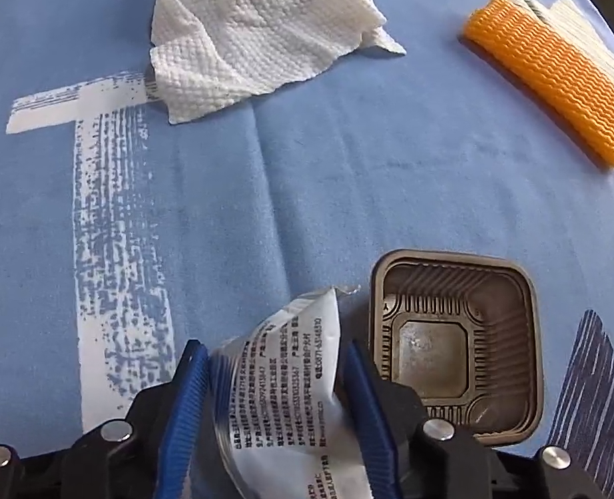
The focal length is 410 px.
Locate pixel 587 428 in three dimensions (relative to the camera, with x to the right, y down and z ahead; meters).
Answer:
(0.138, 0.085, 0.150)

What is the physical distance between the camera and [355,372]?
10.3cm

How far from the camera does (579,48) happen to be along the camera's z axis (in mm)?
275

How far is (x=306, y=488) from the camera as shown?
0.095 m

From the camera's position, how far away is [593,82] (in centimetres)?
21.3

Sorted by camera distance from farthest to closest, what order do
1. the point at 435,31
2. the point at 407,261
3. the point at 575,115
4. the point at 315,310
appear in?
the point at 435,31, the point at 575,115, the point at 407,261, the point at 315,310

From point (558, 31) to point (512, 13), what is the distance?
9.9cm

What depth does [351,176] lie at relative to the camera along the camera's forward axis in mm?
181

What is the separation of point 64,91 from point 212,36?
0.086m

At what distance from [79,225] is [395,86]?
0.568 feet

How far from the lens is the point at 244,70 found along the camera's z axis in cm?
19.3

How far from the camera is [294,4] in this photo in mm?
200

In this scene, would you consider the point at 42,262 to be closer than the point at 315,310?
No

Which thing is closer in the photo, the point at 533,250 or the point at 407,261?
the point at 407,261

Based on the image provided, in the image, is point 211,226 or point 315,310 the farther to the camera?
point 211,226

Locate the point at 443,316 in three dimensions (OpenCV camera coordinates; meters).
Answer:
(0.056, 0.027, 0.160)

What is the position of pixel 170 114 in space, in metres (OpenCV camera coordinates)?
(-0.064, -0.064, 0.179)

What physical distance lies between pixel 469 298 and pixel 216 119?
0.139 m

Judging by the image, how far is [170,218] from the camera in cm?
16.2

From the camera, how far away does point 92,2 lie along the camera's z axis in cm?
20.8

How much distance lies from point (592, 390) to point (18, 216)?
28.5 cm

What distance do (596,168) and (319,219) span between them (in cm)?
19.4

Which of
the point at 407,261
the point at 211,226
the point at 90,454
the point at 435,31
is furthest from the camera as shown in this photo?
the point at 435,31
